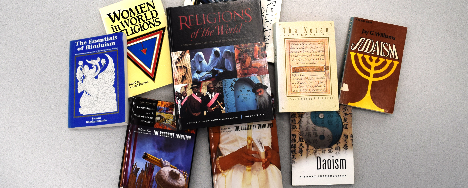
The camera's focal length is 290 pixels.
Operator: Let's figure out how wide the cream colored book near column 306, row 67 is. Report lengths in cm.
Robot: 13.6 centimetres
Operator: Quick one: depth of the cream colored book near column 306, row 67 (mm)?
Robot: 666 millimetres
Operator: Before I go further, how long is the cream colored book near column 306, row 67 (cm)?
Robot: 20.2 centimetres
